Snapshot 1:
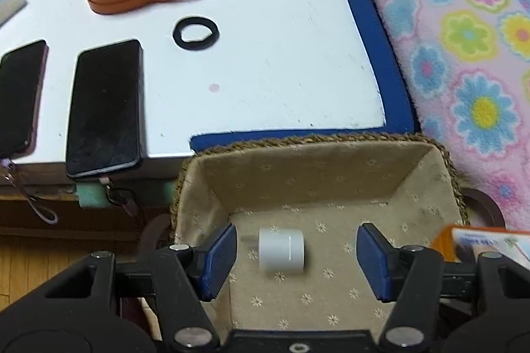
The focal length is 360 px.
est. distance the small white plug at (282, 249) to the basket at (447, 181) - 15.8 centimetres.
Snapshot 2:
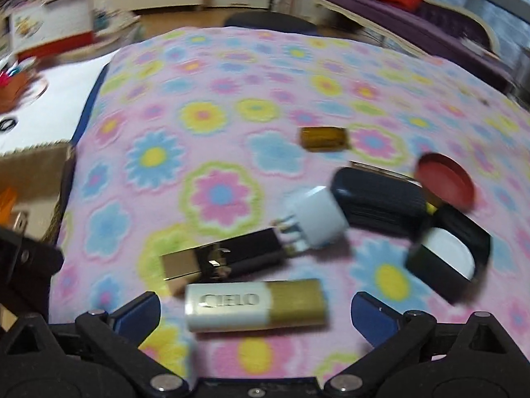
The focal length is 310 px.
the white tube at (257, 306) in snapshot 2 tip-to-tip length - 8.4 centimetres.
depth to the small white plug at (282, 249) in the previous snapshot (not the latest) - 31.6 centimetres.
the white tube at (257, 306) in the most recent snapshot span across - 2.9 centimetres.
